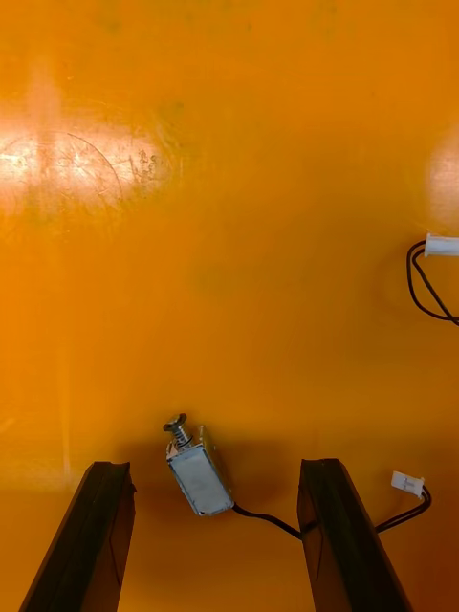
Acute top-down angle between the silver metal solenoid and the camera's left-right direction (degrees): 67
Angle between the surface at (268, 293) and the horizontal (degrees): 0
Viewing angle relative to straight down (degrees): 15
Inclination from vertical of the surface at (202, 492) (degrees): 88
